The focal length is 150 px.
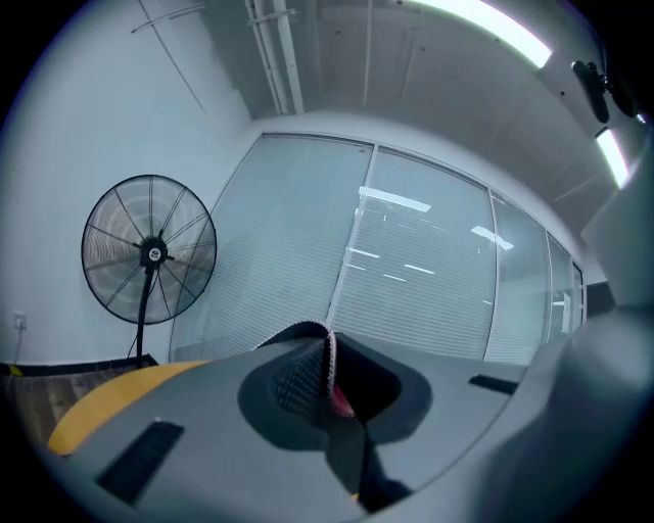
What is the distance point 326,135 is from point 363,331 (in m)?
1.458

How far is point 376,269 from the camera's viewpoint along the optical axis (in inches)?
32.17

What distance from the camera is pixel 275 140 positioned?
3.647 feet

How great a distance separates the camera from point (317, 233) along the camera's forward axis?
34.78 inches

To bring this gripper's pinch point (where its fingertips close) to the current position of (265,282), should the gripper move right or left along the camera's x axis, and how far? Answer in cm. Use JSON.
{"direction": "left", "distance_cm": 35.7}

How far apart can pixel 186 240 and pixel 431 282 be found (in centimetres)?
138.8

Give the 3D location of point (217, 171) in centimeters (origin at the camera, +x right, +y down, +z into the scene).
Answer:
(-92.9, -76.4, 102.7)

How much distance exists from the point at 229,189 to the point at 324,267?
95.0 centimetres

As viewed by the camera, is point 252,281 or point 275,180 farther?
point 275,180

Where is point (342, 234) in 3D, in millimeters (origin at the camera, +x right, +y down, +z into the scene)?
(89, -155, 874)

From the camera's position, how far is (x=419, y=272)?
2.625 feet

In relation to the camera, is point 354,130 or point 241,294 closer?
point 241,294

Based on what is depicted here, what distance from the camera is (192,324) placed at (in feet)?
2.532

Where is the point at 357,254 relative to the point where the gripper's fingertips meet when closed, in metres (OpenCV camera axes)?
(0.157, -0.089, 0.731)

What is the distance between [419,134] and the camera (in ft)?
3.496

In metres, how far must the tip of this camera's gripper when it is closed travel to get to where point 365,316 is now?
0.717

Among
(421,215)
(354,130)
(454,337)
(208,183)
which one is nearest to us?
(454,337)

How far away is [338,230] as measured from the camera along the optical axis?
2.894 feet

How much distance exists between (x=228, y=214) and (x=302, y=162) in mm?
654

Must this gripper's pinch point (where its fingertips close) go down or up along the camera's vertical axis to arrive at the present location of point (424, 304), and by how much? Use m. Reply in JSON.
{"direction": "down", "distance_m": 0.189}

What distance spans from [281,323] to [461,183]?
1.660 meters

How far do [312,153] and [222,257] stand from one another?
99.6 centimetres

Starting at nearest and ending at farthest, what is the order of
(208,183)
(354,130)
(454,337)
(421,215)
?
1. (454,337)
2. (421,215)
3. (208,183)
4. (354,130)

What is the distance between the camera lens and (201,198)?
3.031ft

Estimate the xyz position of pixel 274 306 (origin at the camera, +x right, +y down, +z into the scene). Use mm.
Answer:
(-287, 248, 792)

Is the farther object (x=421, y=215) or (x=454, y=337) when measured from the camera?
(x=421, y=215)

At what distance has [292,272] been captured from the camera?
835mm
